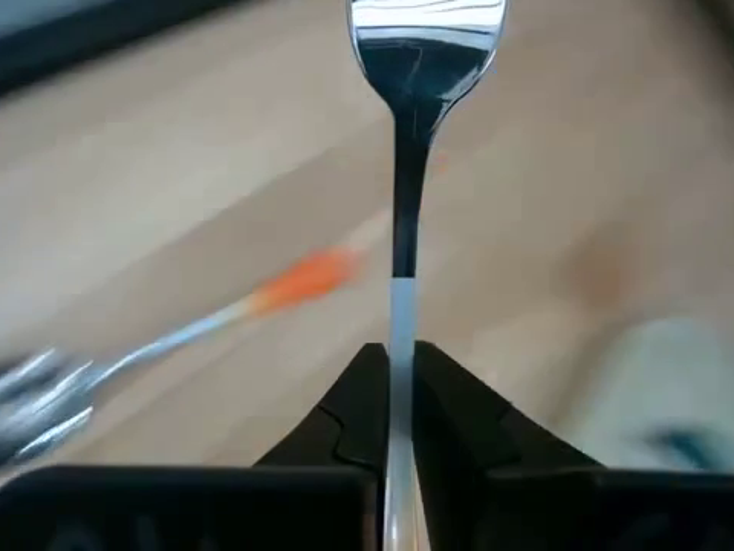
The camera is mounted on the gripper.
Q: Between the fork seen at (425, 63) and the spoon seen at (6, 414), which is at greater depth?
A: The spoon
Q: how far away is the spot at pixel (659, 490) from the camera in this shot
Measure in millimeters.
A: ~35 mm
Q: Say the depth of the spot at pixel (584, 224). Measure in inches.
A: ~14.2 in
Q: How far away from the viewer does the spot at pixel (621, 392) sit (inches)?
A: ~13.0 in
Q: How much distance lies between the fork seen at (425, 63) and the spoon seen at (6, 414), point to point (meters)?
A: ~0.188 m
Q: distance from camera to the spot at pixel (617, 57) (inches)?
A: ~17.0 in
